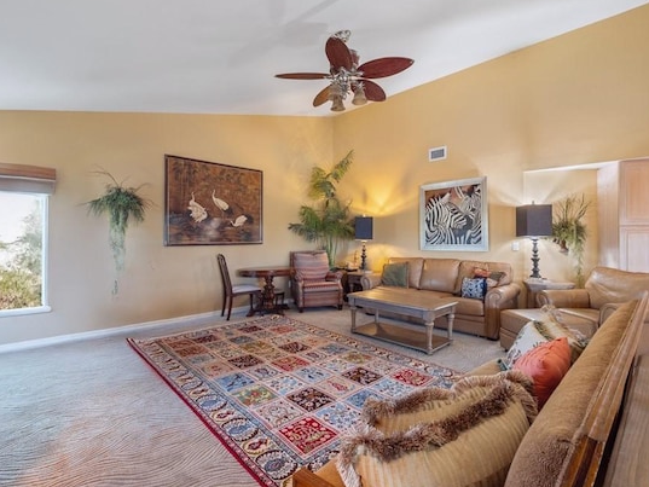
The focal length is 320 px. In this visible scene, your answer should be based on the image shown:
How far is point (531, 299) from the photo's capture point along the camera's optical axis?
4116 mm

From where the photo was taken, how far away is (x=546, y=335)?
1.50m

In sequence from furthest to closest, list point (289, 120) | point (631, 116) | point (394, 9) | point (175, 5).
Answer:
point (289, 120)
point (631, 116)
point (394, 9)
point (175, 5)

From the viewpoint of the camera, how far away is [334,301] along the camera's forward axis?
5.38m

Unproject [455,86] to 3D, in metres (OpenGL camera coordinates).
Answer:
(2.03, 2.43, -4.88)

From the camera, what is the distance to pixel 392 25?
3204mm

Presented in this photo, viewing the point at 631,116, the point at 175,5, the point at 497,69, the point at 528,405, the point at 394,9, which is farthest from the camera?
the point at 497,69

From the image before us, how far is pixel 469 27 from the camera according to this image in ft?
11.4

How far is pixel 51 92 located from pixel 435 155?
4.94m

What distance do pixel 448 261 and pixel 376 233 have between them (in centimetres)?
168

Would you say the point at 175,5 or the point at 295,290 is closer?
the point at 175,5

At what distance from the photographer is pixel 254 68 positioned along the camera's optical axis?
143 inches

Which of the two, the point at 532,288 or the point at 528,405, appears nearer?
the point at 528,405

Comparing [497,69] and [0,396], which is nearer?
[0,396]

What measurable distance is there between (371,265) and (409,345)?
280cm

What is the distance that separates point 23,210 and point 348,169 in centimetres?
491

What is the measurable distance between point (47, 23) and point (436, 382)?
4.01 m

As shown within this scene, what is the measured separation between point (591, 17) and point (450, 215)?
2797 millimetres

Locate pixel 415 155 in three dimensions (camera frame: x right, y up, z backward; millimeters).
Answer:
(1574, 1516, -5465)

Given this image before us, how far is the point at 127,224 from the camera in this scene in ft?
14.3

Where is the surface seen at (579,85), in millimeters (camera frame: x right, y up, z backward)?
(3111, 1925, -3781)

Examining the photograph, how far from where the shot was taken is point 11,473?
6.03ft

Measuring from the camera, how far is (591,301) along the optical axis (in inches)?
129
